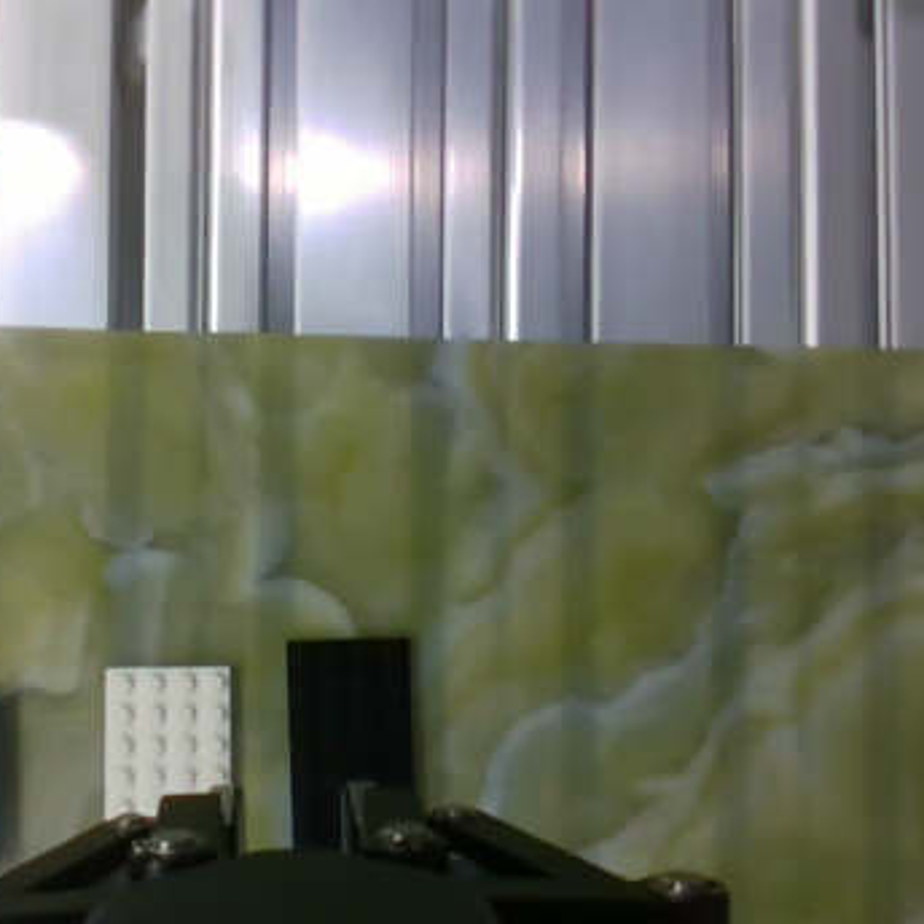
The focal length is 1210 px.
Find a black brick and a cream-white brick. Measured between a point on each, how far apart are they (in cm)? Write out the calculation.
Black brick: pixel (347, 723), depth ≈ 31.5 cm
Cream-white brick: pixel (170, 740), depth ≈ 31.2 cm
Offset in the image plane ≈ 4.6 cm
Depth offset = 31.5 − 31.2 = 0.3 cm
Distance = √(offset in the image plane² + depth offset²) = √(4.6² + 0.3²) = 4.6 cm
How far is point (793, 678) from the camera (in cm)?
32.1
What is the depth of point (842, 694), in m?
0.321
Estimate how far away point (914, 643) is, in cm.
32.2
